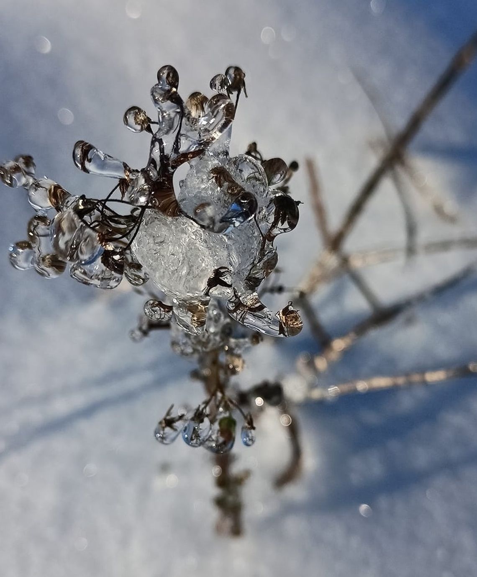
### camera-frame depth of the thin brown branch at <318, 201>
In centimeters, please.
30.3

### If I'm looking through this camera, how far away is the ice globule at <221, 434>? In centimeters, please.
20.5

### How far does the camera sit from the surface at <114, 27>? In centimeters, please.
30.1

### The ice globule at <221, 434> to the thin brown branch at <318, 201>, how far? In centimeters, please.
12.1

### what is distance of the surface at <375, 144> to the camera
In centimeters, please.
30.8

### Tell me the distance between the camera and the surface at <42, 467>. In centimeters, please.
26.9

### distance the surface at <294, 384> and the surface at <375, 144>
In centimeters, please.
9.0

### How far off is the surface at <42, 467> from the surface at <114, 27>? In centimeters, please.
14.8

